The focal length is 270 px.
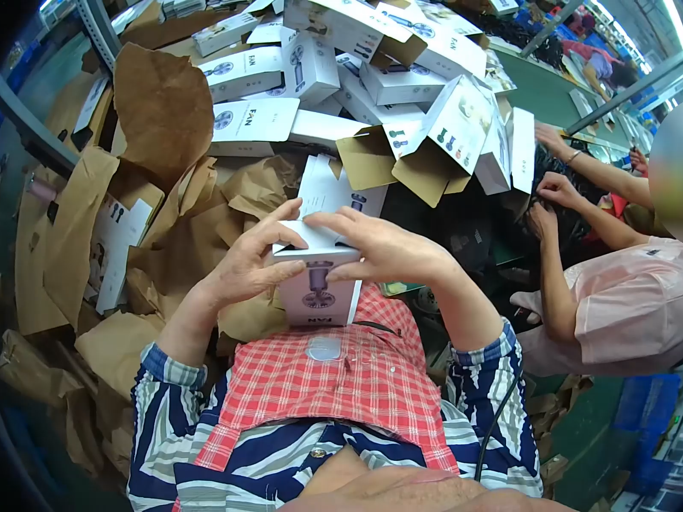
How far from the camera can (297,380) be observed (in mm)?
265

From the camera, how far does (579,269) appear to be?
0.434 m

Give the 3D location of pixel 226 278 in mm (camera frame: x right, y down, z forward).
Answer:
(-125, 24, 268)

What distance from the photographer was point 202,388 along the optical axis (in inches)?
12.63

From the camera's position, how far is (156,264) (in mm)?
402

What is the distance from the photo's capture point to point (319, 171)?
1.538 ft

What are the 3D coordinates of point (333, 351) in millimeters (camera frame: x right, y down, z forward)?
(-11, 119, 315)

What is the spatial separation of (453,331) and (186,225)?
0.466m

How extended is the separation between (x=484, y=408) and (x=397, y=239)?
211 mm

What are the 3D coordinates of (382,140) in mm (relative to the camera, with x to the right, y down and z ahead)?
(69, -203, 429)

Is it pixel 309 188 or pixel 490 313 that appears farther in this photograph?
pixel 309 188

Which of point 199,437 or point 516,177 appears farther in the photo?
point 516,177

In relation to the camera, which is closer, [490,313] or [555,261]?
[490,313]

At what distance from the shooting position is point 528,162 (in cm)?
41.5

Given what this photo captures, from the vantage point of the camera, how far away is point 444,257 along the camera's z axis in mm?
260

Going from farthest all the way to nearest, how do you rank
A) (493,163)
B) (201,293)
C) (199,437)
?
(493,163)
(201,293)
(199,437)

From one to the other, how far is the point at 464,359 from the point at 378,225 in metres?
0.214

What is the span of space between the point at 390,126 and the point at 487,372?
38.7 cm

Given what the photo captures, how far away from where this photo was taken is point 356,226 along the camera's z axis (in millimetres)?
274

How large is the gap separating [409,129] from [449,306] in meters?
0.290

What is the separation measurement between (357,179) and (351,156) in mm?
41

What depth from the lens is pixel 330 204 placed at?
1.562 feet

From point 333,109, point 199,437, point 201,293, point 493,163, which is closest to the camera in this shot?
point 199,437
